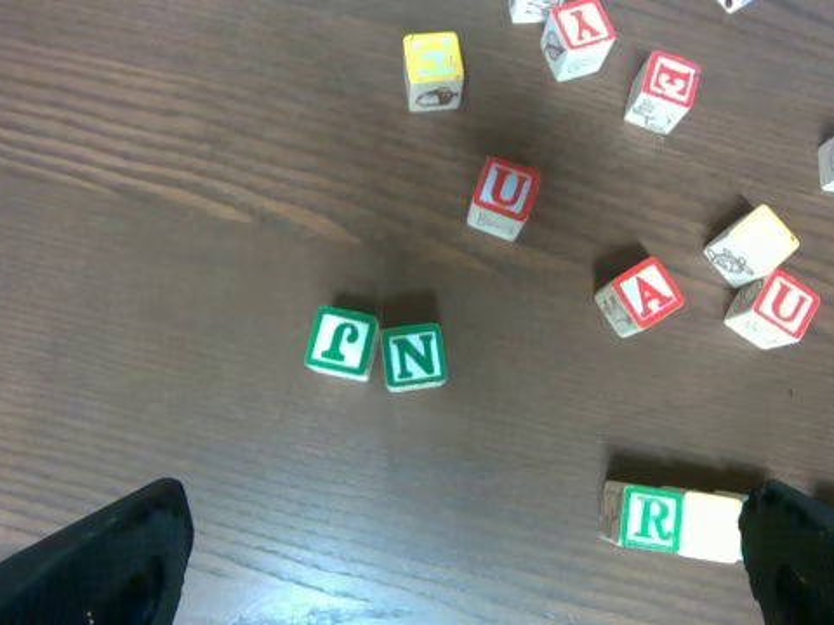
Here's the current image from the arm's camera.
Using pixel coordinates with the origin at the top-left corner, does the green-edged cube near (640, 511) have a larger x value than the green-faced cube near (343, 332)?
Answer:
Yes.
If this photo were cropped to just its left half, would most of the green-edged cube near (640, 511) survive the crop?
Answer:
No.
